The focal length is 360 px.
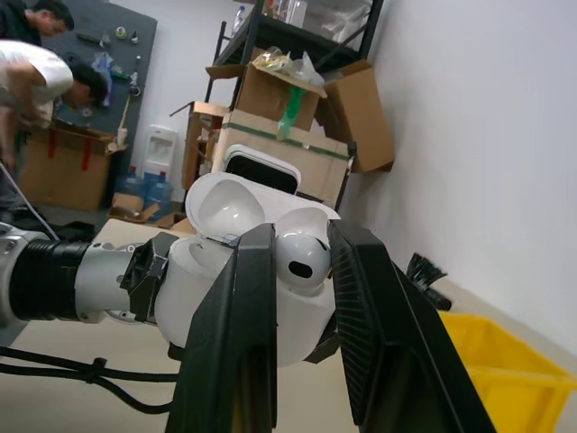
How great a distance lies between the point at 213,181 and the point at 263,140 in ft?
2.909

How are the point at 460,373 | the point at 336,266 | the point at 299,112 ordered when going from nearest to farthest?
1. the point at 460,373
2. the point at 336,266
3. the point at 299,112

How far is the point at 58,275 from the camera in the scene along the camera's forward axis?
0.813 ft

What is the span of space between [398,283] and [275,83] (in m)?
1.019

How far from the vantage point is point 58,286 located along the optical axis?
0.247 m

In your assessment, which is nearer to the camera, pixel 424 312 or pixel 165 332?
pixel 424 312

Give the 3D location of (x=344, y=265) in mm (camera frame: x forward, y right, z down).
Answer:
(79, 13, 11)

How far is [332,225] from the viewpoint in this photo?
89 mm

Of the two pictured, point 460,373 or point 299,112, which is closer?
point 460,373

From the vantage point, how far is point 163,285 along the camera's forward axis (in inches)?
7.03

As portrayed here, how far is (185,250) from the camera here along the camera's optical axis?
17.4 centimetres

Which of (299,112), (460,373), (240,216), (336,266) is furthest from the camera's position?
(299,112)

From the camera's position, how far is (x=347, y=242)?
0.262 ft

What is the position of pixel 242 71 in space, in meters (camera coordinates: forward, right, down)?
(1.106, -0.130, -0.452)

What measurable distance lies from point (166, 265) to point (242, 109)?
2.945 feet

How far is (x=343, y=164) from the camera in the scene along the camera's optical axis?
3.565 ft

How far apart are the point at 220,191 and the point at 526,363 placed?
0.456 metres

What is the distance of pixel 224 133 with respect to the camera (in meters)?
1.052

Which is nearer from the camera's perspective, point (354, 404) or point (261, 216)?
point (354, 404)

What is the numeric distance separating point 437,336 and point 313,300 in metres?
0.054

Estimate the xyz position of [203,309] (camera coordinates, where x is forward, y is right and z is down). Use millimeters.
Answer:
(68, -15, 18)

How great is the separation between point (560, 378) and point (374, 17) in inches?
55.30

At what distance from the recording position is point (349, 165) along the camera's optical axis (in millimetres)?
1092
